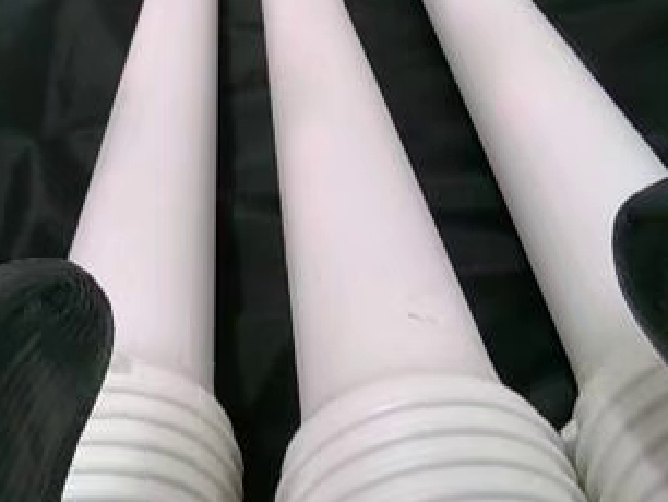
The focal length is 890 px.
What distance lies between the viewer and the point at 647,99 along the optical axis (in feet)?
0.789

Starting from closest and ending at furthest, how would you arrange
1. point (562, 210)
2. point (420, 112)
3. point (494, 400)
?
1. point (494, 400)
2. point (562, 210)
3. point (420, 112)

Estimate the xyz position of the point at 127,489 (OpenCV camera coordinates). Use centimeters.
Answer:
(-2.7, 3.1, 11.6)

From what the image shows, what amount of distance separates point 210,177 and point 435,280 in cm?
7.0

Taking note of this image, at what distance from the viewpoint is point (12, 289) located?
8.3 centimetres

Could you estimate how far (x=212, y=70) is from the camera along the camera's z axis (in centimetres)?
24.4

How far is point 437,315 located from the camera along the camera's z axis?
0.143 meters

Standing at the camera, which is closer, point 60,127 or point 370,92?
point 370,92

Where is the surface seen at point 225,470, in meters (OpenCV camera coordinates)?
(-0.016, 0.031, 0.129)

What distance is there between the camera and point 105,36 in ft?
1.081

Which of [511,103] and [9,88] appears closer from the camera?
[511,103]

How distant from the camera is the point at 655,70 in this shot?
0.827 feet

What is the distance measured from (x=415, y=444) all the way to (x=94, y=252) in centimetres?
7.6

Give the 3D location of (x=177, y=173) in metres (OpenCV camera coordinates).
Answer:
(-0.034, -0.017, 0.191)

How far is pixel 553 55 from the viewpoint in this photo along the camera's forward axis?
0.678 feet

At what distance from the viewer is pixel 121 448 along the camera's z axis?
0.120 m

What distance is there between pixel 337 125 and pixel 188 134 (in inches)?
1.49

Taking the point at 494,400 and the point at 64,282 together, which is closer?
the point at 64,282

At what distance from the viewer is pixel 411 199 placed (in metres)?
0.177

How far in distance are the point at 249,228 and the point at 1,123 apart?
0.382ft

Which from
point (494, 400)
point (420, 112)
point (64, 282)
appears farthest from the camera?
point (420, 112)

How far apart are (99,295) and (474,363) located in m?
0.059

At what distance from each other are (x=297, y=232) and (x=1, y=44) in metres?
0.212
